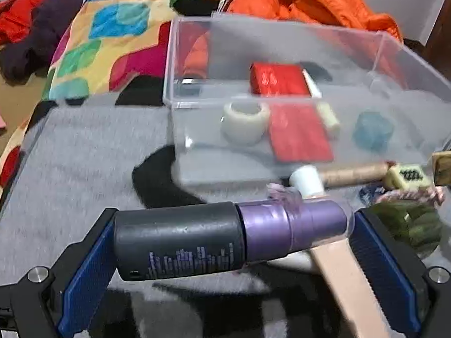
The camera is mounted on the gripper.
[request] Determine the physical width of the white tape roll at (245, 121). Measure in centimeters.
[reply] Maybe 2.9 cm.
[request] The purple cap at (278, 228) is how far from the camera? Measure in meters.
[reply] 0.099 m from the camera.
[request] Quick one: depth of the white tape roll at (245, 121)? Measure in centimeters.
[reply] Close to 18.8 cm.
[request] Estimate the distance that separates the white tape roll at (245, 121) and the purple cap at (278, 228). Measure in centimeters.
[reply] It comes to 9.7 cm.
